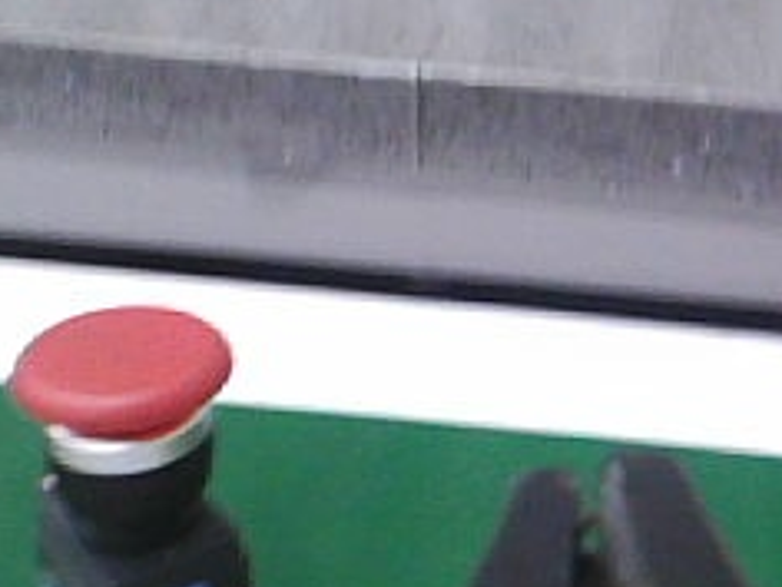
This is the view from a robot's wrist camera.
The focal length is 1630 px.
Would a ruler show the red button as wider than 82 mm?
no
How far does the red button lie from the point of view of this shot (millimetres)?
Roughly 277 mm from the viewpoint.
